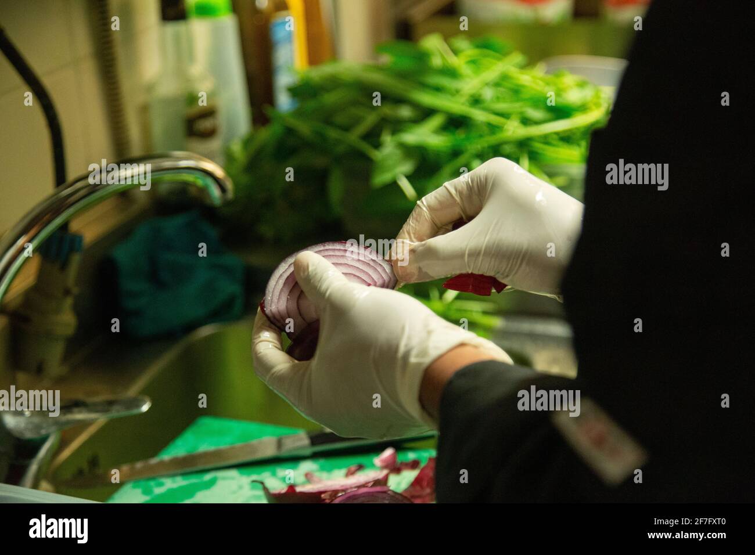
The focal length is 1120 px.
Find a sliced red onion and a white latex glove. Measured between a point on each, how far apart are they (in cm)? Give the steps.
Sliced red onion: at (302, 307), depth ≈ 68.1 cm
White latex glove: at (359, 356), depth ≈ 63.2 cm
Offset across the image ≈ 4.4 cm
Depth offset = 68.1 - 63.2 = 4.9 cm
Total distance = √(offset across the image² + depth offset²) = √(4.4² + 4.9²) = 6.6 cm
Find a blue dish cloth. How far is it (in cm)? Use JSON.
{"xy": [176, 277], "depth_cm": 108.4}
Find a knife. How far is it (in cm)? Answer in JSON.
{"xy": [236, 455], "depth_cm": 85.2}
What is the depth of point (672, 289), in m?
0.522
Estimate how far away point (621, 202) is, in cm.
52.8
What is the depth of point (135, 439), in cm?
95.6
